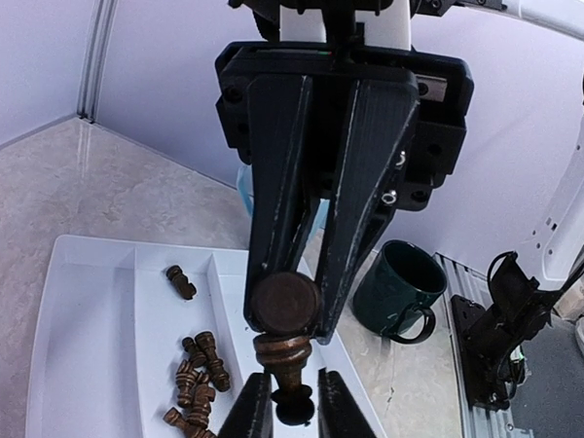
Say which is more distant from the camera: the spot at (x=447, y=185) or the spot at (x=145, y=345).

The spot at (x=447, y=185).

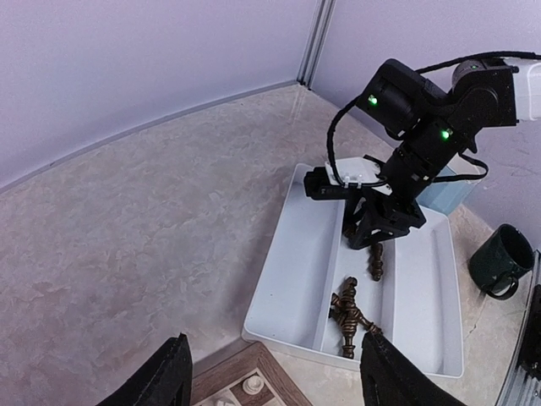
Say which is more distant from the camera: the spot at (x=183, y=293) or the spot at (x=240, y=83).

The spot at (x=240, y=83).

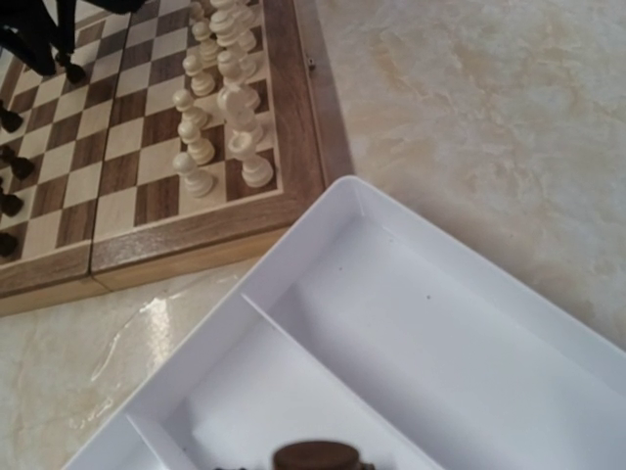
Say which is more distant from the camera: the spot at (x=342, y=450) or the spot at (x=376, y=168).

The spot at (x=376, y=168).

